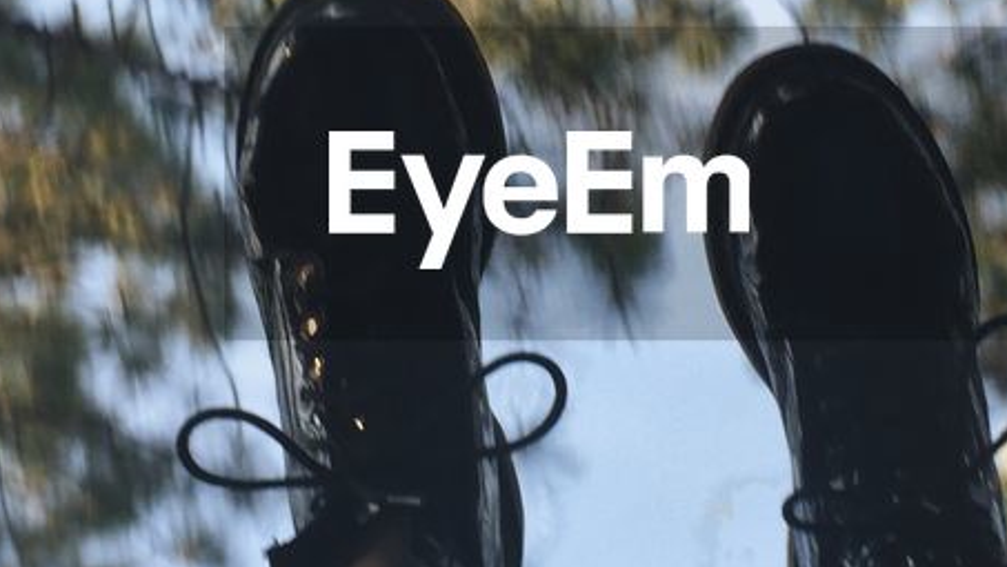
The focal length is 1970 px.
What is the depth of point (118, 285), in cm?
80.6
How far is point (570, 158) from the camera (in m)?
0.812
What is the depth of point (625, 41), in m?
0.822
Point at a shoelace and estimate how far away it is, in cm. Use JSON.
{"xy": [347, 479], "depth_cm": 62.0}
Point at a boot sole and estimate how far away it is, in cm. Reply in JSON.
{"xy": [470, 112], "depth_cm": 75.8}
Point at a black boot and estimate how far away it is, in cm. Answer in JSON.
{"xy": [374, 307], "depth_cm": 68.8}
